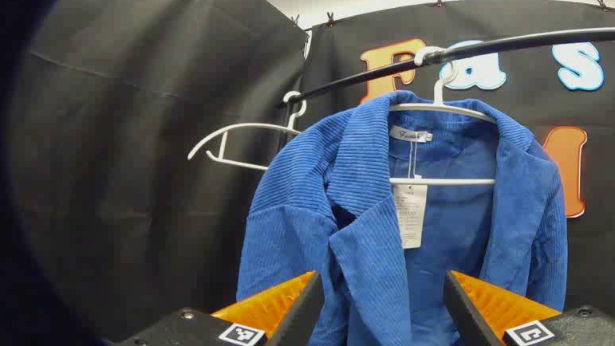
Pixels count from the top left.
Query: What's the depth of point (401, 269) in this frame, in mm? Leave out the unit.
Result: 204
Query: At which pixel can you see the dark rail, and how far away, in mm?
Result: (555, 39), 143 mm
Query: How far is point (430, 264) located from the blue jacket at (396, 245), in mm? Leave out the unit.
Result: 168
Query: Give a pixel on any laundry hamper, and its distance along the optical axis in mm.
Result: not found
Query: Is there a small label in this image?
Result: yes
